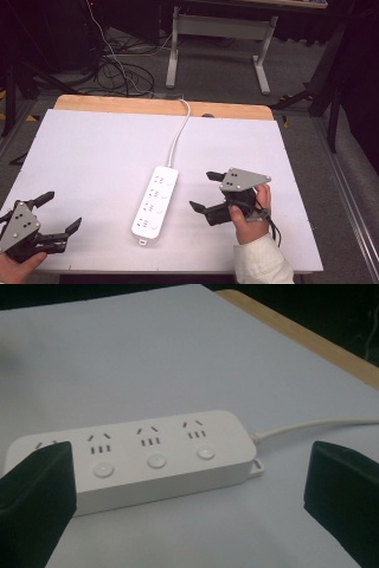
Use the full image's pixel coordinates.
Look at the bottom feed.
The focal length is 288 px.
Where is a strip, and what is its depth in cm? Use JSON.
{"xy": [135, 457], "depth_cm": 23.5}
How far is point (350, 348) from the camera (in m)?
1.678
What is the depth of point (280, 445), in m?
0.298
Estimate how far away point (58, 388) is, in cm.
34.2
